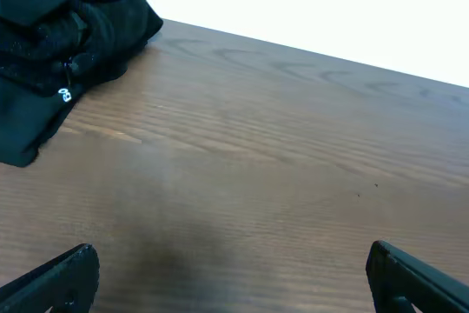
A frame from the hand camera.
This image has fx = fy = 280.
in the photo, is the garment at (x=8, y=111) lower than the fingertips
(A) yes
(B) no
(B) no

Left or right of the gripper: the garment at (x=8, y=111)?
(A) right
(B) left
(B) left

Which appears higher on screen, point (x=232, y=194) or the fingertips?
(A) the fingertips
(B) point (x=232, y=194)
(B) point (x=232, y=194)

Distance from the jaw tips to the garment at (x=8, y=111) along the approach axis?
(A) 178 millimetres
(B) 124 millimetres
(A) 178 millimetres

